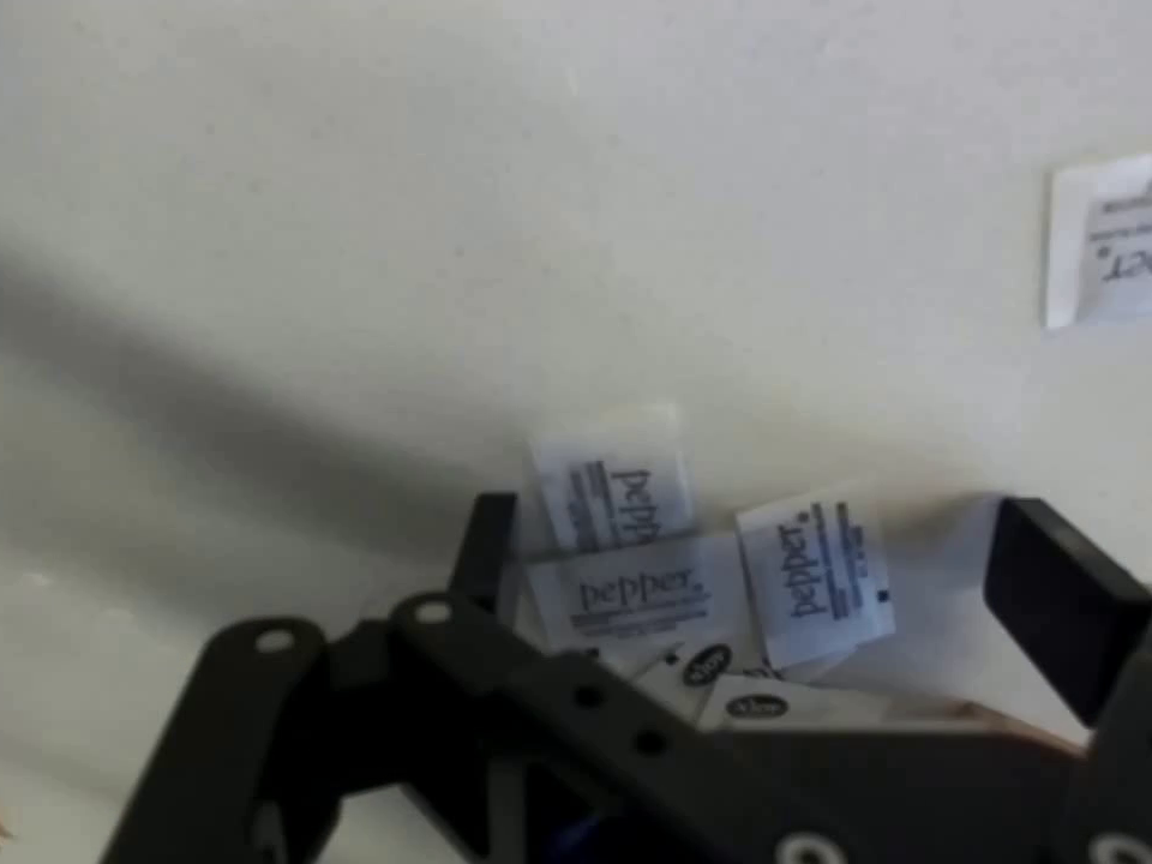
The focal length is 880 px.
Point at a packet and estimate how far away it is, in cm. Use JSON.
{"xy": [609, 463], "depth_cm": 15.4}
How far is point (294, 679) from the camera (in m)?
0.100
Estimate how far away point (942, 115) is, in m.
0.127
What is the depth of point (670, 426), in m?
0.151
